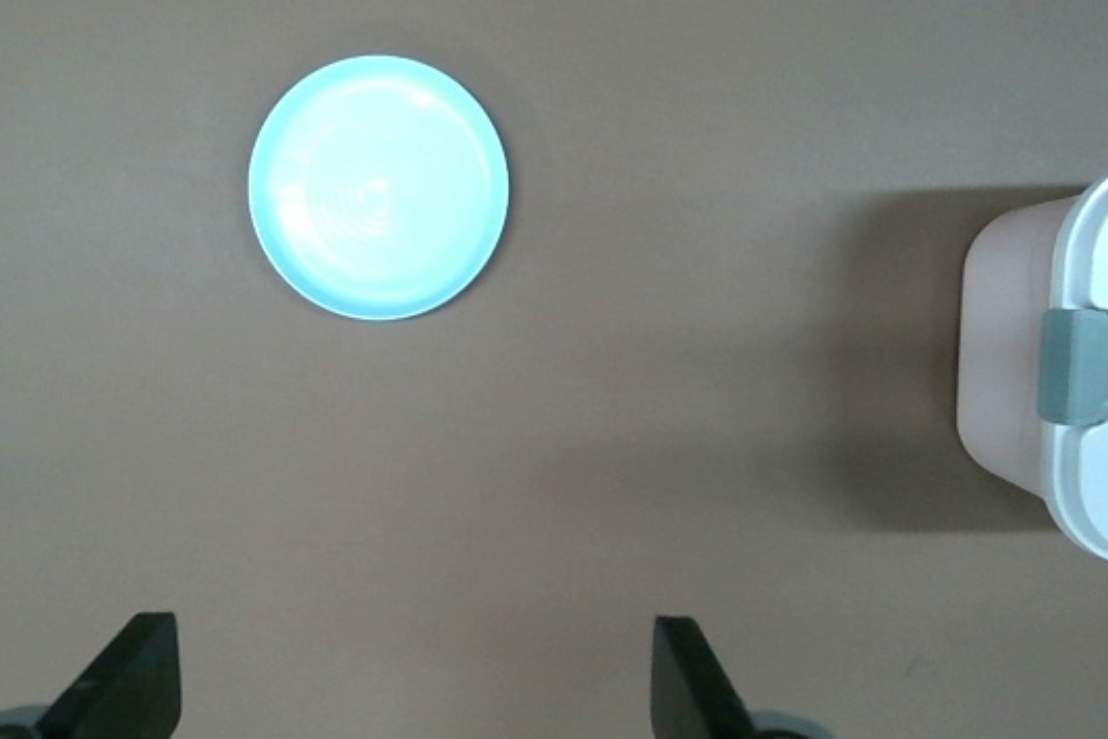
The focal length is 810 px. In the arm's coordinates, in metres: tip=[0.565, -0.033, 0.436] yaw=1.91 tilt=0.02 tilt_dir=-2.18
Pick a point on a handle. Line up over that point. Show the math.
Handle: at (1069, 368)
Where the gripper would land: (459, 398)
Gap right in the image: about 0.342 m
Gap up in the image: about 0.029 m
Image right, in the arm's axes = (cos(yaw), sin(yaw)) = (cos(1.91), sin(1.91)) = (-0.333, 0.943)
Image up, in the arm's axes = (-sin(yaw), cos(yaw)) = (-0.943, -0.333)
Move = gap right * image right + gap up * image up = 0.342 * (-0.333, 0.943) + 0.029 * (-0.943, -0.333) = (-0.141, 0.313) m
Target = tip + move = (0.565, -0.033) + (-0.141, 0.313) = (0.424, 0.280) m
Length of the move = sqrt((-0.141)^2 + 0.313^2) = 0.343 m
Lined up to begin with (within 0.02 m)? 0.343 >= 0.02, so no
